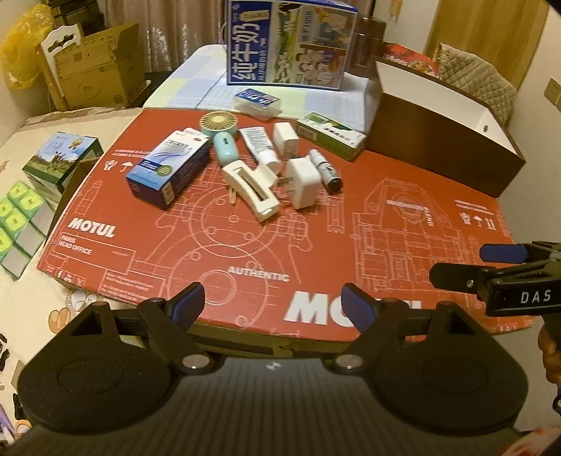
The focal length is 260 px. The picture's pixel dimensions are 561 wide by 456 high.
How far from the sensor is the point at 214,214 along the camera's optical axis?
33.4 cm

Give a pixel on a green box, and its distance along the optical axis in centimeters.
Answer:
(329, 135), 41.6 centimeters

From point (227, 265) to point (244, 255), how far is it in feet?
0.077

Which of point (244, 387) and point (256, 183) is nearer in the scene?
point (244, 387)

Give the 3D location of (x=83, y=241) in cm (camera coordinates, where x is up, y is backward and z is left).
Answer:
(-2.5, -28.8, 25.9)

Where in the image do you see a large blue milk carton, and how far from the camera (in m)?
[291, 42], 0.469 m

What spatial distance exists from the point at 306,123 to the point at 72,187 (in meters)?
0.621

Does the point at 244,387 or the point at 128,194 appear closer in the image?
the point at 244,387

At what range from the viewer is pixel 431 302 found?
0.280m

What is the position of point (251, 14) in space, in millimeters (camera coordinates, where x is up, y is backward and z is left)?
(426, -407, 44)

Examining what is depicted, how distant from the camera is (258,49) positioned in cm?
48.1

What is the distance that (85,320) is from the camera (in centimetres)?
7.2

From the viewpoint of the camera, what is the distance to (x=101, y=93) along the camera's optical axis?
0.957m

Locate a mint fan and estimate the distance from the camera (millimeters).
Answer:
(219, 124), 404 millimeters

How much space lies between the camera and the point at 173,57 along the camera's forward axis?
1.482 metres

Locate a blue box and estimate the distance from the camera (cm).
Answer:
(168, 168), 32.2 cm

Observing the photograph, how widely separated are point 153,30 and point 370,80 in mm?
1622

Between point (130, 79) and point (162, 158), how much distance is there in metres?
1.084

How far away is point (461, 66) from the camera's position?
1.960 feet

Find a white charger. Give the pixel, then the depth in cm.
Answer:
(303, 182), 30.8 cm

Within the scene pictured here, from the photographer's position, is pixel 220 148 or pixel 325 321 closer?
pixel 325 321

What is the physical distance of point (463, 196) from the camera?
404 millimetres

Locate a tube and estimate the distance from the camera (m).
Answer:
(259, 144), 0.409 m
